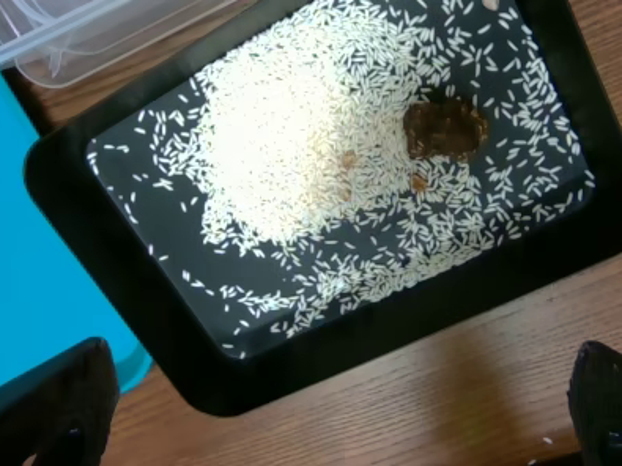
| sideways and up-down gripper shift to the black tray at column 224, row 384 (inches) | left: 2.9; down: 6.9 |
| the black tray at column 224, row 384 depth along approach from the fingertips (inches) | 6.4 |
